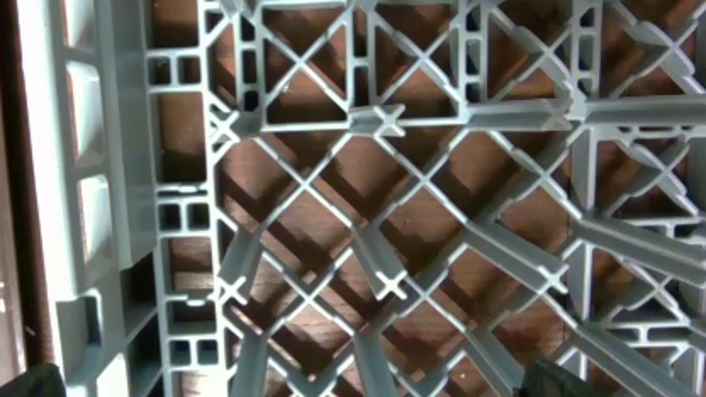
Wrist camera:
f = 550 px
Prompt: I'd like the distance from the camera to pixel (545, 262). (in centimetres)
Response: Roughly 20.2 centimetres.

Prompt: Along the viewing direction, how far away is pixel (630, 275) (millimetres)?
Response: Roughly 282 millimetres.

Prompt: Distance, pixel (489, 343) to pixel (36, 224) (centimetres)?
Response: Roughly 22.5 centimetres.

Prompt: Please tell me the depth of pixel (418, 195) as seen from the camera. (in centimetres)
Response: Roughly 27.1 centimetres.

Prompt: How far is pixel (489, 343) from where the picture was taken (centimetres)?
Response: Roughly 26.0 centimetres.

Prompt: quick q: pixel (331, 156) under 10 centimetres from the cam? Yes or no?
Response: No.

